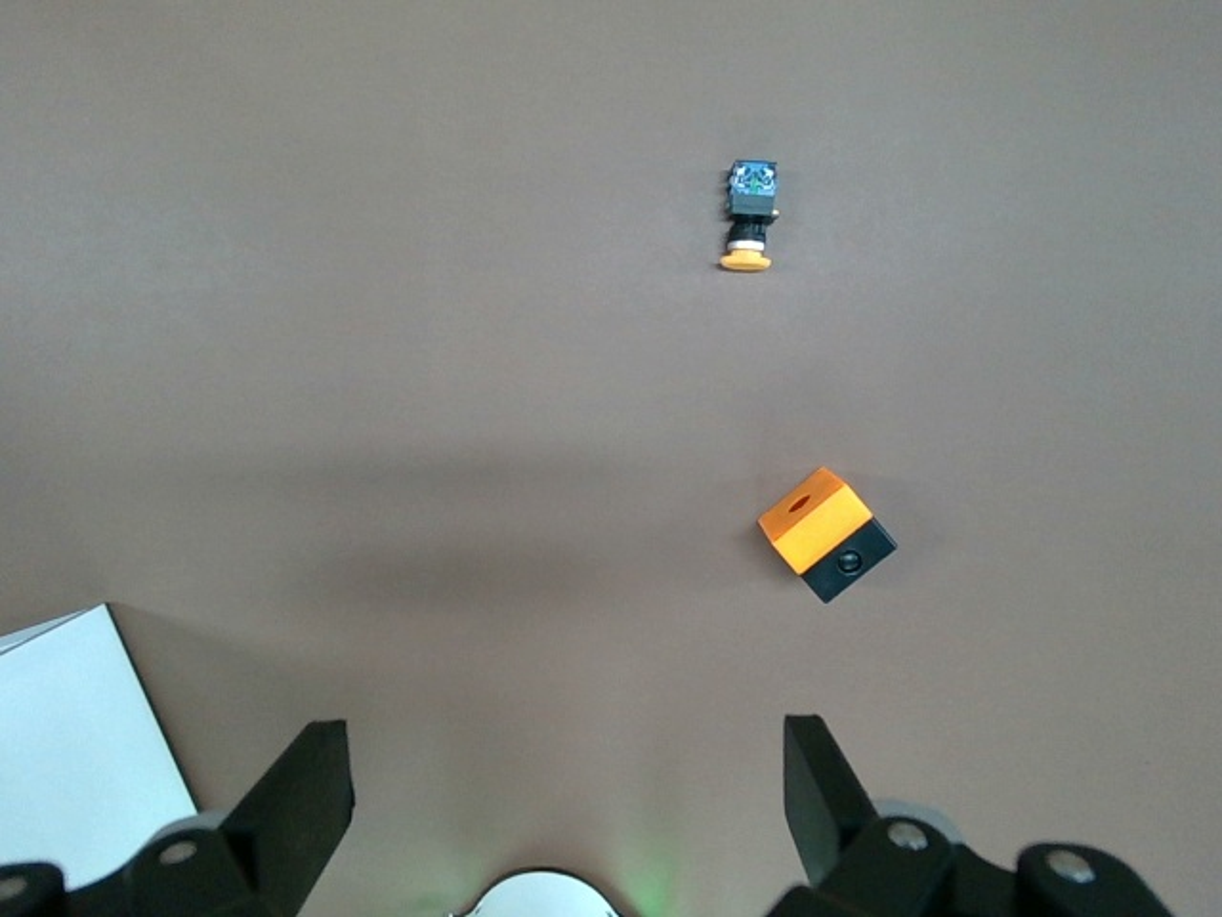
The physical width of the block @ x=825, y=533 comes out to 3 inches.
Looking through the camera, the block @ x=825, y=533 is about 22 inches away.
